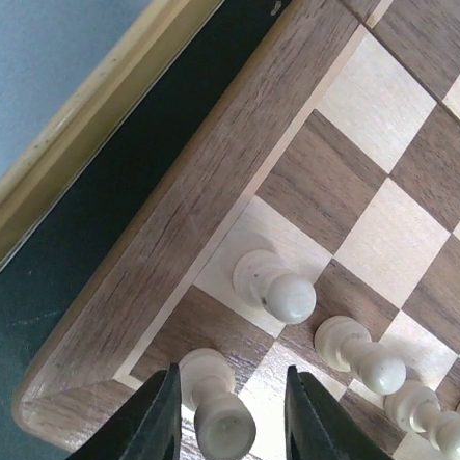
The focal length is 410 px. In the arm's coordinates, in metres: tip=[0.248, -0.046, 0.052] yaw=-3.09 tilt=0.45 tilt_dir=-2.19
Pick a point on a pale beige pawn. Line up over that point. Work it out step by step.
Pale beige pawn: pixel (224, 425)
Where the gripper would land: (234, 393)
Error right in the image ≈ -0.005 m
Error up in the image ≈ -0.003 m
Image right, in the arm's axes = (cos(yaw), sin(yaw)) = (cos(-3.09), sin(-3.09)) = (-0.999, -0.052)
Image up, in the arm's axes = (-sin(yaw), cos(yaw)) = (0.052, -0.999)
Move = error right · image right + error up · image up = -0.005 · (-0.999, -0.052) + (-0.003) · (0.052, -0.999) = (0.005, 0.003) m
New position = tip + move = (0.248, -0.046) + (0.005, 0.003) = (0.253, -0.043) m
Length of the move = √(0.005² + 0.003²) = 0.006 m
Lined up before the move (within 0.02 m)? 0.006 < 0.02, so yes
